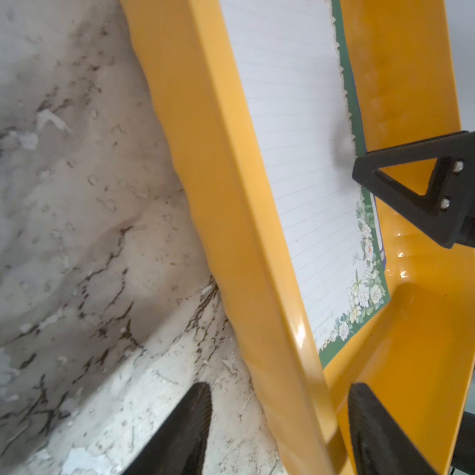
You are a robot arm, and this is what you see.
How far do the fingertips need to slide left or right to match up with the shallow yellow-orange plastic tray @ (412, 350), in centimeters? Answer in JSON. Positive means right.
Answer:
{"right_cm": 12.2}
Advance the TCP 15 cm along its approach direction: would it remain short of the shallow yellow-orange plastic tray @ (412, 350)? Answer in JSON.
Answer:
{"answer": false}
